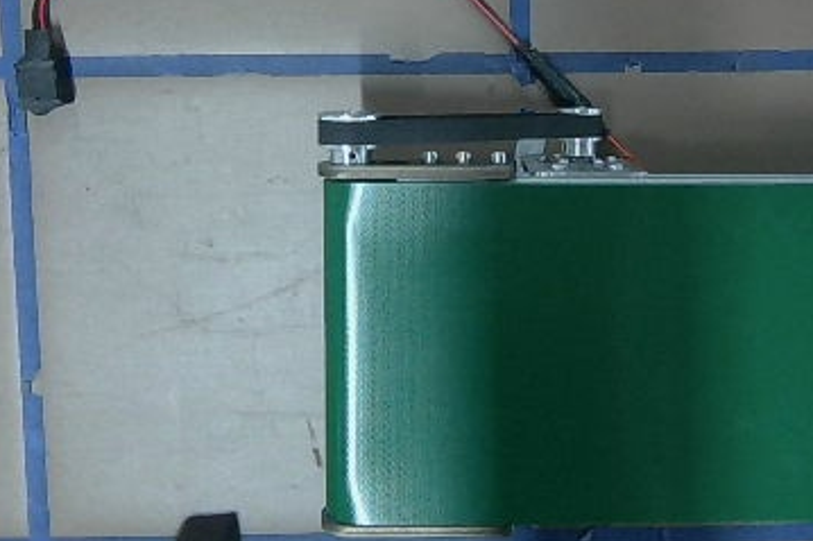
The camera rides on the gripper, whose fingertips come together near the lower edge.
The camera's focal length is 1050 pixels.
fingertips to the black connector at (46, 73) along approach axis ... 12.8 in
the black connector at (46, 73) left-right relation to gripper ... left
